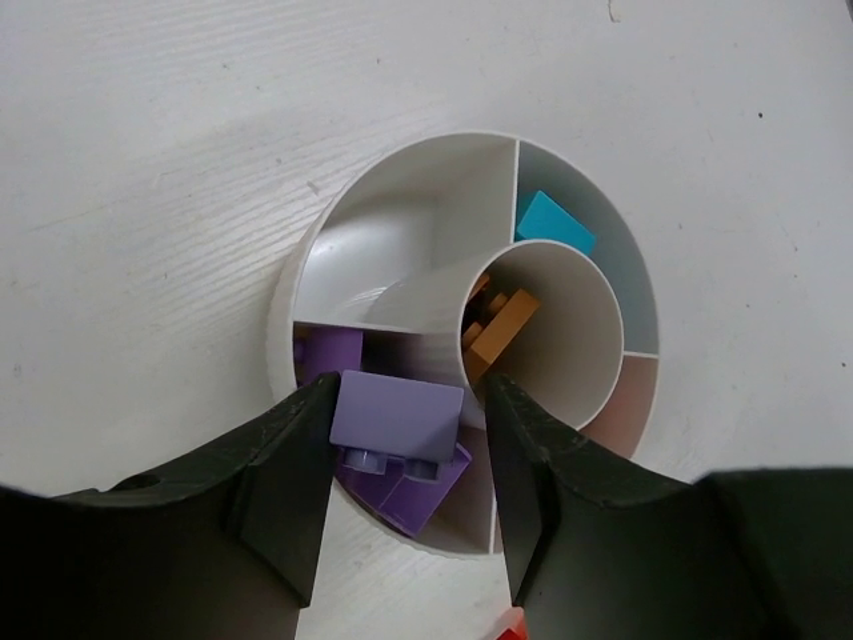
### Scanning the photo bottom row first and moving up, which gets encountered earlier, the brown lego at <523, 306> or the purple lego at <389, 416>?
The purple lego

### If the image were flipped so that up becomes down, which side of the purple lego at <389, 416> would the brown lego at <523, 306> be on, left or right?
Right

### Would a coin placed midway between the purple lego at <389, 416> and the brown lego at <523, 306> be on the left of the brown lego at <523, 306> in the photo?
Yes

